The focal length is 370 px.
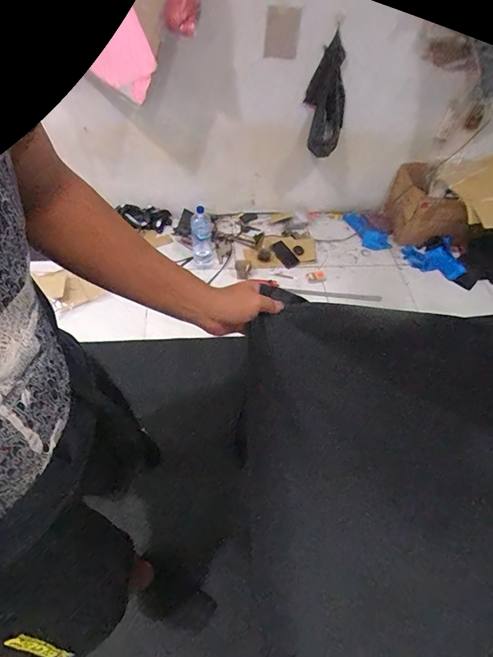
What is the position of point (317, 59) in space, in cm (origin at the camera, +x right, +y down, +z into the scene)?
(25.9, -97.8, 135.5)

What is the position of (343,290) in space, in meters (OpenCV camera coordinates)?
(0.423, -0.166, 1.634)

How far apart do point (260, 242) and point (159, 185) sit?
54.9 centimetres

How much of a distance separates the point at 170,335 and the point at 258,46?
108.6 centimetres

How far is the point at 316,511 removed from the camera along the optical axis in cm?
91.8

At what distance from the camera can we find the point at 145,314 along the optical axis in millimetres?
1489

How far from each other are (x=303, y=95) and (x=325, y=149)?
0.721 feet

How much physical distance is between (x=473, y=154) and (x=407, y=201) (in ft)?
0.926

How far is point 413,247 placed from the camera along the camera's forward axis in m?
1.884

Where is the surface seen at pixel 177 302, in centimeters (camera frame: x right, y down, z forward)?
(-8.6, -3.2, 47.0)

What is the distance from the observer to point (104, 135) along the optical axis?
68.61 inches

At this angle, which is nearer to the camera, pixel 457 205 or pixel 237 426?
pixel 237 426

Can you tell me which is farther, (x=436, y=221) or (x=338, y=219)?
(x=338, y=219)

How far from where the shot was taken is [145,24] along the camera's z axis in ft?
3.505

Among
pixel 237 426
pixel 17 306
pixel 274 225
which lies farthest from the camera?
pixel 274 225

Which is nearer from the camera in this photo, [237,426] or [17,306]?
[17,306]

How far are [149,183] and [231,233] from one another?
452 mm

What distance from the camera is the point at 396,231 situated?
75.26 inches

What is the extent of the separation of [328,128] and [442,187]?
66.7 cm

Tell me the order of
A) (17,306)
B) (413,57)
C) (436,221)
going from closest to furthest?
1. (17,306)
2. (413,57)
3. (436,221)

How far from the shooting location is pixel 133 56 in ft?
3.681

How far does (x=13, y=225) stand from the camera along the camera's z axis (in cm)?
24.2

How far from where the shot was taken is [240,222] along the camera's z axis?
1898 millimetres
